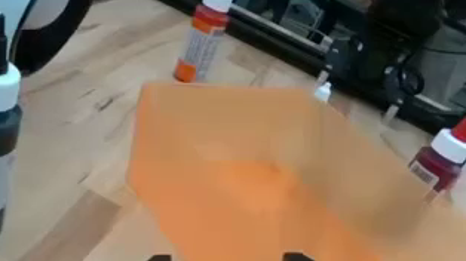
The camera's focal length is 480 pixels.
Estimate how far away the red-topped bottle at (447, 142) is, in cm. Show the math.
True size ≈ 2.8 cm
Edge pixels: (437, 133), (464, 159)
Size in the image = √((464 − 437)² + (159 − 133)²) = 37 px
Depth = focal length × true size / size in the image = 480 × 2.8 / 37 = 36.3 cm
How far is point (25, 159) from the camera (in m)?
0.331
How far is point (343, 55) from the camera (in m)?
0.726
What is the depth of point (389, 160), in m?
0.373
